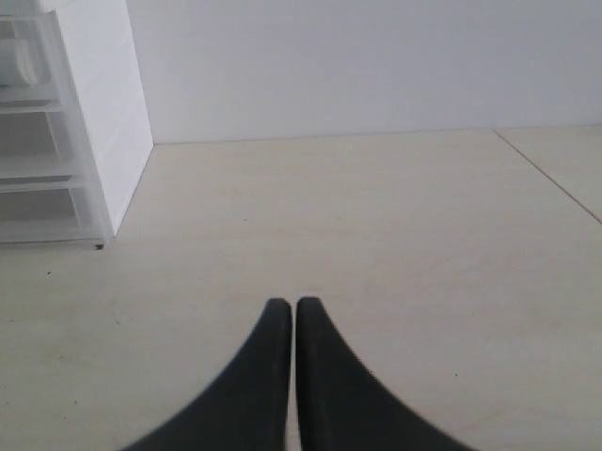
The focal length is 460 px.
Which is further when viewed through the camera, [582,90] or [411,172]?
[582,90]

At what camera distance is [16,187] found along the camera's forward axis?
0.432 m

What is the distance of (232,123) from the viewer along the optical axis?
670 mm

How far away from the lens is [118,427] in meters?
0.298

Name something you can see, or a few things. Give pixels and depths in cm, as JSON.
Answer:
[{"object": "cabinet", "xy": [104, 113], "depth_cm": 46.7}]

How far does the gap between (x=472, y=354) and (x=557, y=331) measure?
0.076m

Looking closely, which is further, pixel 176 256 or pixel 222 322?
pixel 176 256

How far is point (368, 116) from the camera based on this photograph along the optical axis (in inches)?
26.84

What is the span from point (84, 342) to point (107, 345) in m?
0.019

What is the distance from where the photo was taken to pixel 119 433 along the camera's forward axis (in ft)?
0.967

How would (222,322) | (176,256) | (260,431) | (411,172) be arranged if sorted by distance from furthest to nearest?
(411,172) > (176,256) > (222,322) > (260,431)

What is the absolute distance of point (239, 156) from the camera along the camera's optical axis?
643 millimetres

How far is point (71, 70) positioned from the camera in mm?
390

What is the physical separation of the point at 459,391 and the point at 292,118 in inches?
17.83

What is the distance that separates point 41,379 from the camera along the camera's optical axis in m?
0.331

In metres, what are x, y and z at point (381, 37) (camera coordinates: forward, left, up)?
(0.621, -0.109, 0.227)

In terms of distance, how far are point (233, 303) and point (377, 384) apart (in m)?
0.328

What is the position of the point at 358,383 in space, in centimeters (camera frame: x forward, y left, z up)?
(7.8, -1.0, -3.0)
